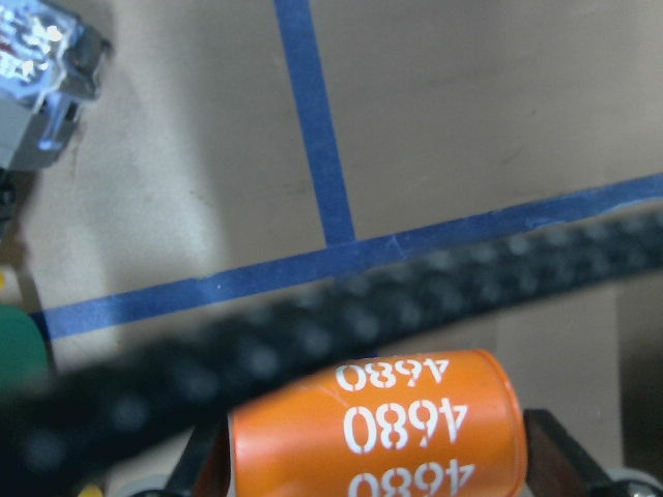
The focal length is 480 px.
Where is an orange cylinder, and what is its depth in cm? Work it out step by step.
Pixel: (429, 424)
Edge pixels: (232, 424), (522, 424)
Apparent size = 522 - 232 = 290 px
True size ~ 7.7 cm
Distance from the camera = focal length * true size / apparent size = 480 * 7.7 / 290 = 12.7 cm
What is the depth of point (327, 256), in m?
0.158
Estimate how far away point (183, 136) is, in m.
0.143
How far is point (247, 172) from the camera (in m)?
0.148
